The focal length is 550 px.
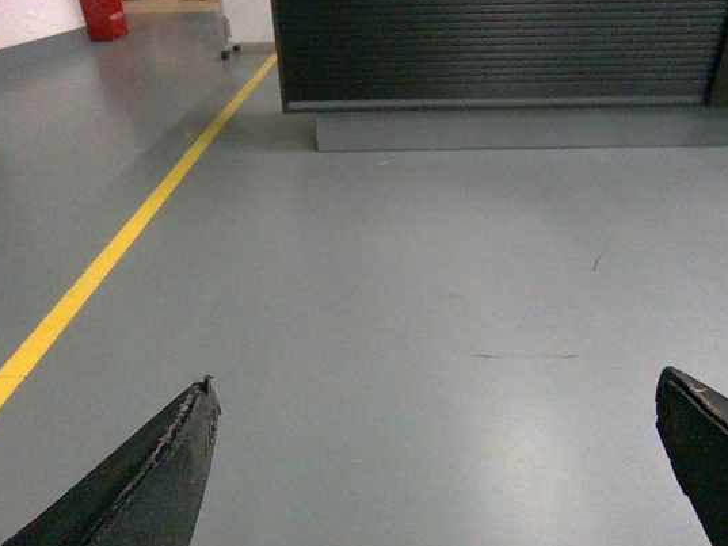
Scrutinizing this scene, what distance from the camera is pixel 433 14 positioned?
153.5 cm

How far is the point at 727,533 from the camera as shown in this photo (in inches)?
3.17

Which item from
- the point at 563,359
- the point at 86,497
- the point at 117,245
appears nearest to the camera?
the point at 86,497

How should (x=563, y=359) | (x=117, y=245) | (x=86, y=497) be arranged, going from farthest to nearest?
(x=117, y=245), (x=563, y=359), (x=86, y=497)

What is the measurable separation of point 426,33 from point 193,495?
5.437 feet

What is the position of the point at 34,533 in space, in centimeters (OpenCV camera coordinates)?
(-4.0, 3.2, 6.9)

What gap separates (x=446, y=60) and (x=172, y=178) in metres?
0.901

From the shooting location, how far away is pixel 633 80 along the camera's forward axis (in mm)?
1606

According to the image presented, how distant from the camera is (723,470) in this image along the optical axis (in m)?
0.080

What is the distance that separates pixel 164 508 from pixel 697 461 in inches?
3.28

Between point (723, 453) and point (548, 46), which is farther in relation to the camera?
point (548, 46)

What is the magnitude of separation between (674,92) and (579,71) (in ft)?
1.022

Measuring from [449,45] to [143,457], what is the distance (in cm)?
167.3

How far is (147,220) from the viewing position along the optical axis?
144.6 centimetres

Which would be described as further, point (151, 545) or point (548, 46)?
point (548, 46)

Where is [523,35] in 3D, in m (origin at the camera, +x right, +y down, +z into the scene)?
(0.465, -0.693, 1.553)

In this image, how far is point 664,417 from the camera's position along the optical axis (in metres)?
0.095

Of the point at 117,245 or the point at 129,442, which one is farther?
the point at 117,245

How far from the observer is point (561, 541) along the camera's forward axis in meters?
0.673

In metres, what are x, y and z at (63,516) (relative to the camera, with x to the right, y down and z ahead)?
(-0.038, 0.031, 0.071)

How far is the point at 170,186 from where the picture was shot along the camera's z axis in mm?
1627

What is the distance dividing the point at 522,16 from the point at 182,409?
5.562 ft

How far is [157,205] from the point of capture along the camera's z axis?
4.979ft
